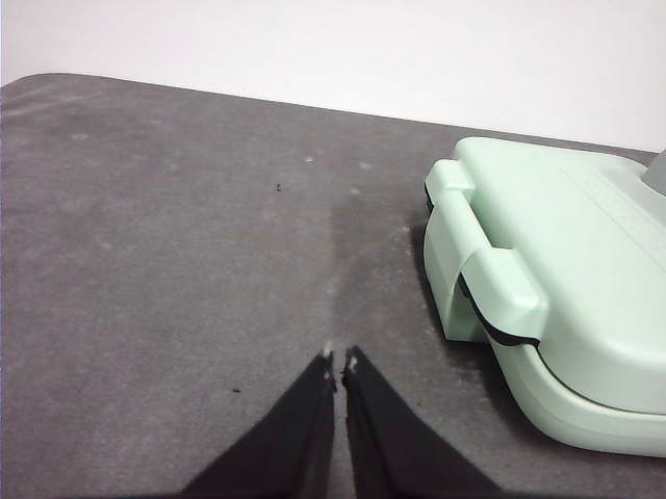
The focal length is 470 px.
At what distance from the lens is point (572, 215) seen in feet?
0.949

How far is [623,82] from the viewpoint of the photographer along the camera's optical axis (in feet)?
2.286

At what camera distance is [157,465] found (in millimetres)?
213

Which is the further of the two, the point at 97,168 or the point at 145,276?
the point at 97,168

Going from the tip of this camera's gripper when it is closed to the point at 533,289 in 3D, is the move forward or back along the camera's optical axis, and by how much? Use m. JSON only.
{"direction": "forward", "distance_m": 0.108}

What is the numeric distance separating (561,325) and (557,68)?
0.592 m

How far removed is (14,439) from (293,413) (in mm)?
195

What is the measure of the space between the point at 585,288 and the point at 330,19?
1.765 feet

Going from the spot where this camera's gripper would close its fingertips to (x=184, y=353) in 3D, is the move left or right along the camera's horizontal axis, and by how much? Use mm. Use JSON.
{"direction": "left", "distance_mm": 90}

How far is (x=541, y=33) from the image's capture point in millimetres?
655

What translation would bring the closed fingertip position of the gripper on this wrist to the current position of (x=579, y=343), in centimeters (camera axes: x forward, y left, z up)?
(8.1, -10.2, -1.1)

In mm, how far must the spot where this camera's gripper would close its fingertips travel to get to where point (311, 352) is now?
165

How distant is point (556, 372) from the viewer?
0.704ft

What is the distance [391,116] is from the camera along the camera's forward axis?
703mm

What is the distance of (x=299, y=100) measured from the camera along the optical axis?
68.8cm

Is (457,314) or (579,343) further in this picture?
(457,314)

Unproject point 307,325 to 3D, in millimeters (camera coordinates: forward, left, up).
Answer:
(303, 21, -49)

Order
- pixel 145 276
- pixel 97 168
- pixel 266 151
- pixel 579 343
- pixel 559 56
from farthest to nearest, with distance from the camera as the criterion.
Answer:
pixel 559 56, pixel 266 151, pixel 97 168, pixel 145 276, pixel 579 343

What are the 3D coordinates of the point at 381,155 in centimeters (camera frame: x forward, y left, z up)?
(56.9, -4.9, 11.4)

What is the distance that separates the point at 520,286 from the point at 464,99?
1.750ft

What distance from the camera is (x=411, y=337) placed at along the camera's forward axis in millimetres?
308

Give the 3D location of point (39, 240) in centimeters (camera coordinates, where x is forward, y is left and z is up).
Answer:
(33.4, 21.2, 0.7)

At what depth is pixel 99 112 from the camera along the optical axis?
1.797 feet

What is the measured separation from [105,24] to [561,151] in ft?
1.908

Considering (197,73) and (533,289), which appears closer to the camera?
(533,289)

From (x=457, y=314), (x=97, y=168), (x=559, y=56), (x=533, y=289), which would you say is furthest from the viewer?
(x=559, y=56)

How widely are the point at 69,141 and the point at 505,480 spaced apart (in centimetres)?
47.8
